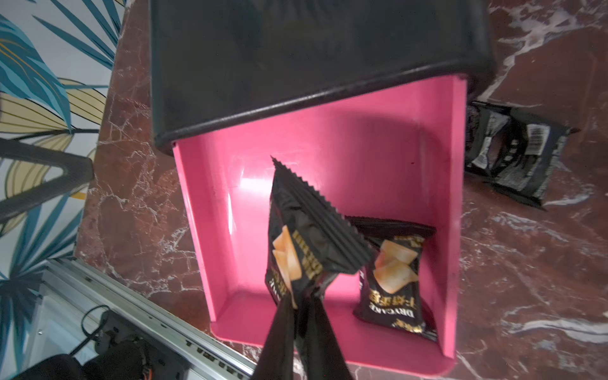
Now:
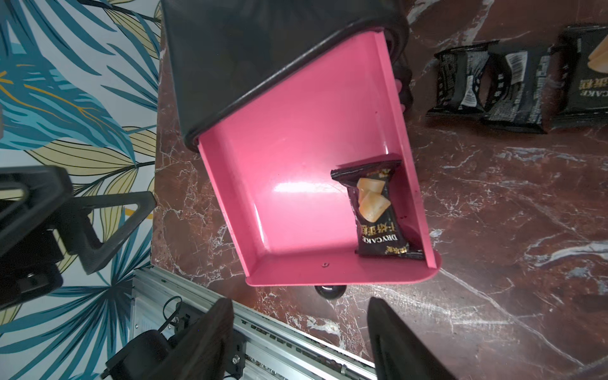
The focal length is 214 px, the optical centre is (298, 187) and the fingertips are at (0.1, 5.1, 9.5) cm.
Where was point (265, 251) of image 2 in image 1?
[238, 287]
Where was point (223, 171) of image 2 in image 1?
[200, 185]
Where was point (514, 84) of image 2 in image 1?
[529, 155]
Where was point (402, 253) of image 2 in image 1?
[415, 331]
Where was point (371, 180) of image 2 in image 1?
[401, 246]
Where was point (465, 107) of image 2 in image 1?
[474, 166]
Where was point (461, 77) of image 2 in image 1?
[480, 135]
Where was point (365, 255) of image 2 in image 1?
[366, 320]
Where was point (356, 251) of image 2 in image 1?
[355, 312]
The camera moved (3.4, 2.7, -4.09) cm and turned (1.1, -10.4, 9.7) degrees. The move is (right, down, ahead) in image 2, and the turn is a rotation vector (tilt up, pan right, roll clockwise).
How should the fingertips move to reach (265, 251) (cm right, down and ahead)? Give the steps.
Match in image 1: (238, 287)
Lens distortion: small
Corrected for the turn = (238, 287) rotated by (-1.1, 10.4, -9.7) degrees = (295, 295)
Parallax in y = 295 − 251 = 44 px
Pixels from centre = 295 − 187 = 108 px
Depth = (focal length × move down − pixels from centre × move ahead) / parallax = (214 × 2.7 − 108 × (-4.09)) / 44 = (577.8 − (-441.72)) / 44 = 1019.52 / 44 = 23.2 cm
Right of the camera ≈ -3.6 cm
Down from the camera ≈ 6.6 cm
From the fingertips = (right, down, depth) − fingertips = (-3.6, 6.6, 23.2) − (0.1, 5.1, 9.5) = (-3.7, 1.5, 13.7) cm
Between the fingers? no
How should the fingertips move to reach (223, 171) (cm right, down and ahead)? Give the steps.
Match in image 1: (200, 185)
Lens distortion: small
Corrected for the turn = (200, 185) rotated by (-1.1, 10.4, -9.7) degrees = (245, 201)
Parallax in y = 201 − 171 = 30 px
Pixels from centre = 201 − 187 = 14 px
Depth = (focal length × move down − pixels from centre × move ahead) / parallax = (214 × 2.7 − 14 × (-4.09)) / 30 = (577.8 − (-57.26)) / 30 = 635.06 / 30 = 21.2 cm
Right of the camera ≈ -7.5 cm
Down from the camera ≈ -1.4 cm
From the fingertips = (right, down, depth) − fingertips = (-7.5, -1.4, 21.2) − (0.1, 5.1, 9.5) = (-7.6, -6.5, 11.7) cm
Between the fingers? no
